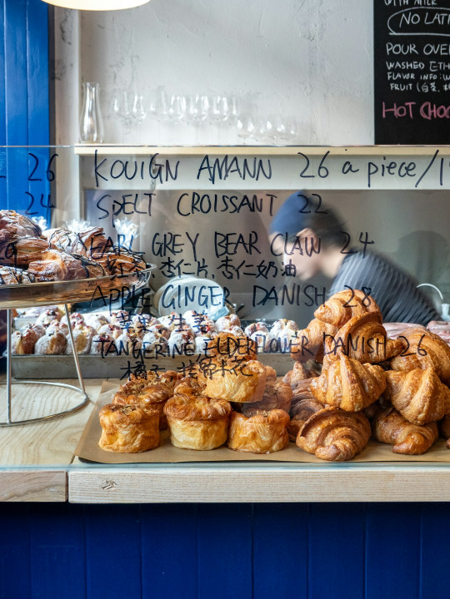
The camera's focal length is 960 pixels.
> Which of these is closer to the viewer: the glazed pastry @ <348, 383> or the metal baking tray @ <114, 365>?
The glazed pastry
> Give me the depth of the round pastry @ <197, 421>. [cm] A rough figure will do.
About 143 centimetres
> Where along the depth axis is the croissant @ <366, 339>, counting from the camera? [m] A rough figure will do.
About 1.47 metres
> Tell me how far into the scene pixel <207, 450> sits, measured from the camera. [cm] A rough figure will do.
About 144 centimetres
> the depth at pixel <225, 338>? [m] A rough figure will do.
About 1.47 metres
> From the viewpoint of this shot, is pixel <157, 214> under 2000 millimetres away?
Yep
